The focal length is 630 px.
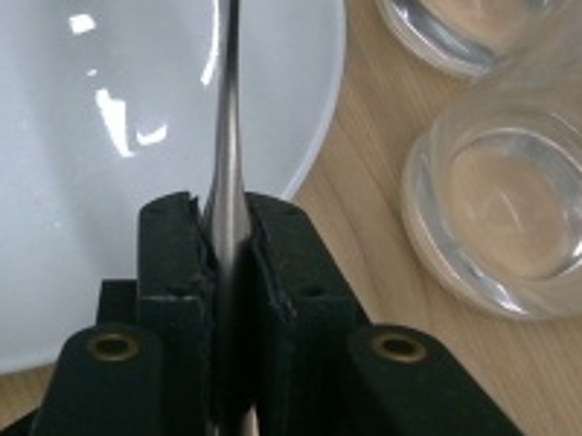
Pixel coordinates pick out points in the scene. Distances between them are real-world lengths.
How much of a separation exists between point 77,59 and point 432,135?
0.338 feet

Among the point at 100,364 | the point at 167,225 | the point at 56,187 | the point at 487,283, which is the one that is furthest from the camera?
the point at 487,283

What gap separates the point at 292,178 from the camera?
15.2 centimetres

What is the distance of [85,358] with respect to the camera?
0.06 metres

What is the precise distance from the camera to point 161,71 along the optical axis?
0.555 feet

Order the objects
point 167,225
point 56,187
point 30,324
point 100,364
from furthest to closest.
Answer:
point 56,187 > point 30,324 > point 167,225 > point 100,364

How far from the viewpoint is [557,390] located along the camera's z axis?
0.603ft

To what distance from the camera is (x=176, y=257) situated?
8.0cm

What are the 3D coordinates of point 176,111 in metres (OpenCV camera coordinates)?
(-0.031, -0.028, 0.165)

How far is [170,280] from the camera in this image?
0.08m

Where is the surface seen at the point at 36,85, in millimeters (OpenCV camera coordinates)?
(-68, -36, 159)

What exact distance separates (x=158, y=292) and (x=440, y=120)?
14.1 centimetres

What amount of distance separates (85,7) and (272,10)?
5.3 centimetres

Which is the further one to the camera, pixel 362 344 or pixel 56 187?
pixel 56 187

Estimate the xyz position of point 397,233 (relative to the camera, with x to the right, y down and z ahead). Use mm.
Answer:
(28, 4, 185)

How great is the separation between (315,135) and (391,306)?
2.04 inches

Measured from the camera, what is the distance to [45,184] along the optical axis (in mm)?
150

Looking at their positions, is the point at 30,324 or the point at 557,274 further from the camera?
the point at 557,274

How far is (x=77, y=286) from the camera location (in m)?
0.14

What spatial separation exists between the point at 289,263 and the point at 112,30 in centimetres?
11.7

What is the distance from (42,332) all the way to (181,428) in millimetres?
63

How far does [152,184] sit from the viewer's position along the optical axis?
15.6 cm
